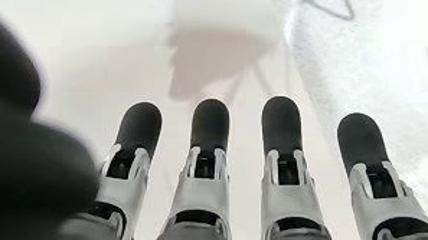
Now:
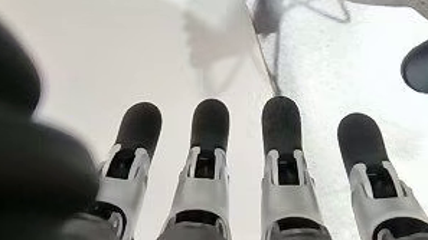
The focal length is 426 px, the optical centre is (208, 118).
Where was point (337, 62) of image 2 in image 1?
[364, 46]
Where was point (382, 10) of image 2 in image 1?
out of view
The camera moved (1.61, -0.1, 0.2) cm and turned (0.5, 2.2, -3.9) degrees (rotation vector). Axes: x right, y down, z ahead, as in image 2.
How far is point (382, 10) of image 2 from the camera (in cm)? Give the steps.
In image 1: out of view, so can't triangulate
Depth by eye ≈ 51.3 cm
